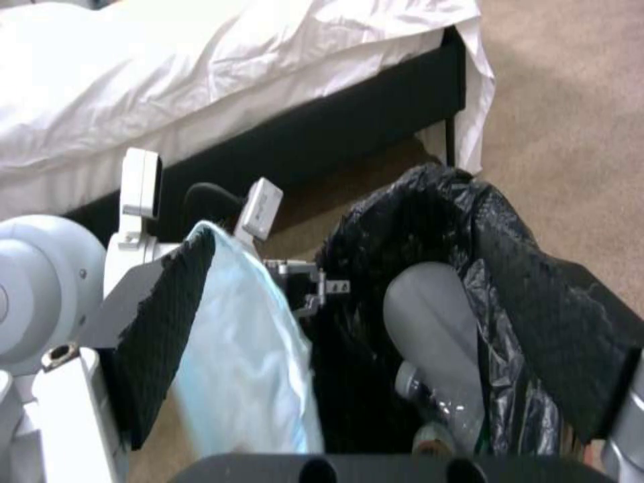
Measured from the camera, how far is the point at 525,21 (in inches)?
63.36

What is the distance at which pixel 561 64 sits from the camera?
1.265 meters

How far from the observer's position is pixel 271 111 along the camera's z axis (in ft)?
2.694

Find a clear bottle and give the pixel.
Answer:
[435, 408]

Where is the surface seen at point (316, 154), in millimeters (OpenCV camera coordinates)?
(-16, -177, 877)

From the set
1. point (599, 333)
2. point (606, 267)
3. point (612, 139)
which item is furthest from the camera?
point (612, 139)

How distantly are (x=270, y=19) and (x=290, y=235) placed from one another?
1.640ft

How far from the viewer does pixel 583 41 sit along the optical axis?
4.333ft

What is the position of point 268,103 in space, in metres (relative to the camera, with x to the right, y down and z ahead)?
(-0.133, -0.259, 0.810)

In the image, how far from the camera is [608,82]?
111.4cm

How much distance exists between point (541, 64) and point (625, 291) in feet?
3.039

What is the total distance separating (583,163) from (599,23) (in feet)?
2.705

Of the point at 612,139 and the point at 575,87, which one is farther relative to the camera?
the point at 575,87

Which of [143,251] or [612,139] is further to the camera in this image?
[612,139]

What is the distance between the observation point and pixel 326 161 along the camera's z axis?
0.891m

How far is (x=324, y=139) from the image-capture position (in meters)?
0.864

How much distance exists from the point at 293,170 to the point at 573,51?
1.237 meters

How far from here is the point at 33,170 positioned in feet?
2.532
